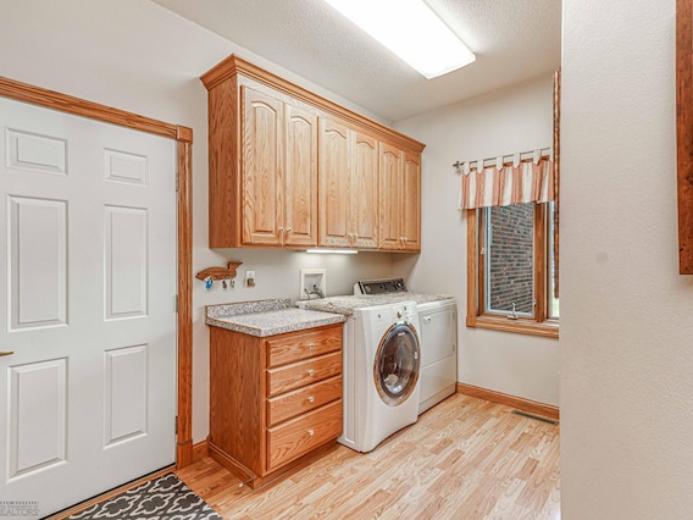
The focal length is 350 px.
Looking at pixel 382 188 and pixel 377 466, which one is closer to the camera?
pixel 377 466

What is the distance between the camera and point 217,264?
7.90ft

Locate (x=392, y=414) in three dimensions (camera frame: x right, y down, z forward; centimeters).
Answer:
(33, 110, 250)

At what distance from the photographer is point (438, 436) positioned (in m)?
2.55

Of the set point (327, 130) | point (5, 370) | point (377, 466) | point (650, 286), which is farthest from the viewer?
point (327, 130)

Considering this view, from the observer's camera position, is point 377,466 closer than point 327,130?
Yes

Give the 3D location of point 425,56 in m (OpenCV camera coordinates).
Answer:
(0.57, -1.45, 2.50)

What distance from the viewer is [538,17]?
2156mm

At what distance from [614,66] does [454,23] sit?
178 centimetres

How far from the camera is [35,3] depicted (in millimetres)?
1782

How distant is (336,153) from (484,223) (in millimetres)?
1559

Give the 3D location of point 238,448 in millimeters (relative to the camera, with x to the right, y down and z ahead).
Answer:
(-640, 1124, 2120)

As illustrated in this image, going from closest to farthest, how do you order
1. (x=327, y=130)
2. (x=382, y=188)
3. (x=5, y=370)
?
(x=5, y=370), (x=327, y=130), (x=382, y=188)

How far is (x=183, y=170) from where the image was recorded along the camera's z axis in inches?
88.6

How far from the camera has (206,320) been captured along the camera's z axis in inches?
92.3

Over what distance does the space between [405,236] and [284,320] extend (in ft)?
5.43

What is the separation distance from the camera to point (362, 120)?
297cm

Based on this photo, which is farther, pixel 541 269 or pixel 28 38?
pixel 541 269

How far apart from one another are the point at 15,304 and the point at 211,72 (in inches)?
65.3

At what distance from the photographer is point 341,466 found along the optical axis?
7.20ft

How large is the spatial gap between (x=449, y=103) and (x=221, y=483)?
355 cm

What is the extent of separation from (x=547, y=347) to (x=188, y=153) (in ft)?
10.1

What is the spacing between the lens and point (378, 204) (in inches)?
124
